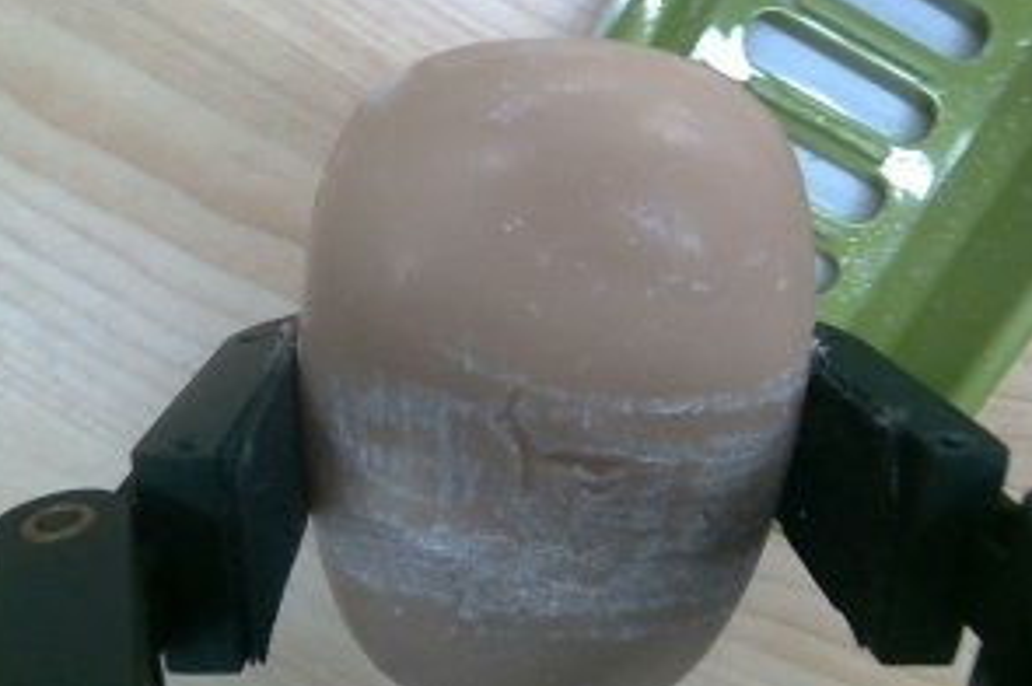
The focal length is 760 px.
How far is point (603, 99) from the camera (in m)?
0.067
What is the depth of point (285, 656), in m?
0.202
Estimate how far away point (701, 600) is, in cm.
8.2
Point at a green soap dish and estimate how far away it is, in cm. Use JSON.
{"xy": [984, 64], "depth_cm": 14.7}
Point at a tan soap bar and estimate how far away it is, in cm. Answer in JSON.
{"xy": [557, 320], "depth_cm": 6.9}
